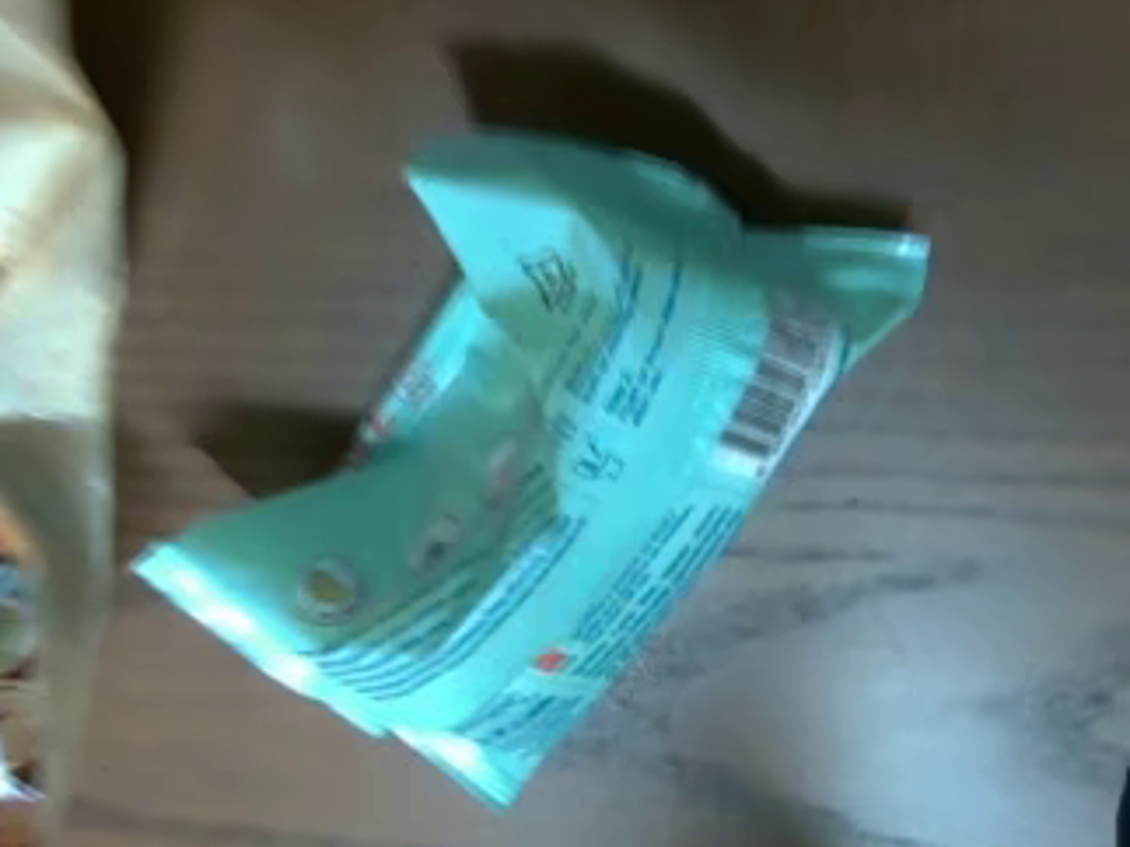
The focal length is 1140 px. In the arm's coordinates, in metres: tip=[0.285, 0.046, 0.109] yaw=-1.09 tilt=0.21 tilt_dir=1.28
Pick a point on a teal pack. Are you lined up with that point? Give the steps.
Teal pack: at (446, 586)
Spot straight below the gripper: (542, 469)
Error right in the picture ≈ -0.015 m
Error up in the picture ≈ -0.022 m
Picture right, in the arm's axes = (cos(yaw), sin(yaw)) = (cos(-1.09), sin(-1.09)) = (0.462, -0.887)
Picture up, in the arm's axes = (-sin(yaw), cos(yaw)) = (0.887, 0.462)
Move = error right × picture right + error up × picture up = -0.015 × (0.462, -0.887) + (-0.022) × (0.887, 0.462) = (-0.026, 0.003) m
Target = tip + move = (0.285, 0.046) + (-0.026, 0.003) = (0.259, 0.049) m
Distance to move = √((-0.026)² + 0.003²) = 0.026 m
Lined up (within 0.02 m)? 0.026 ≥ 0.02, so no
